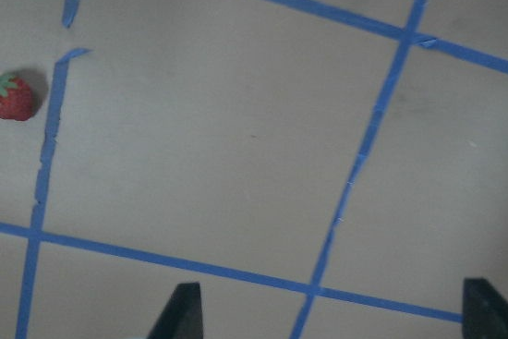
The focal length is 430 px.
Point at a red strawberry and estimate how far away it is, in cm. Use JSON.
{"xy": [15, 90], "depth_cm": 29.8}
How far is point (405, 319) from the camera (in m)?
0.413
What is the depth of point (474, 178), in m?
0.375
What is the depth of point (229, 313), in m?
0.394
